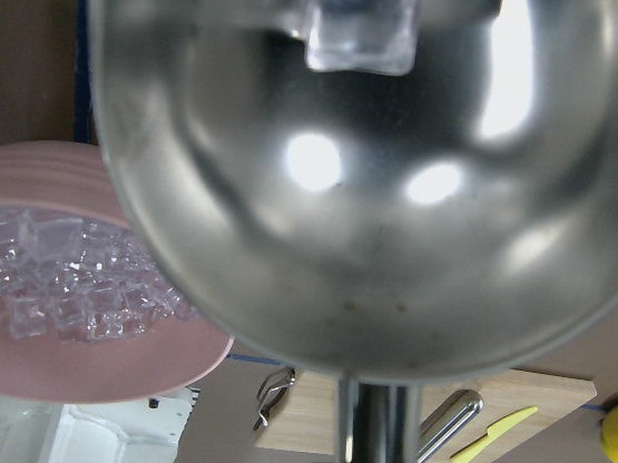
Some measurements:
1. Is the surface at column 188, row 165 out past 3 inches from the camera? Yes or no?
Yes.
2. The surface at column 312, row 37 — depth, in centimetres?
Roughly 9.8 centimetres.
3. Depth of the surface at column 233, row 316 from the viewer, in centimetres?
Roughly 9.9 centimetres.
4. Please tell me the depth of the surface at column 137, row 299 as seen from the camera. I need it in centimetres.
Roughly 36.7 centimetres.
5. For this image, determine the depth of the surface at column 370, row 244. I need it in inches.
Roughly 4.0 inches.
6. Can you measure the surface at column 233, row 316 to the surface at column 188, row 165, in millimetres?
Roughly 31 millimetres.
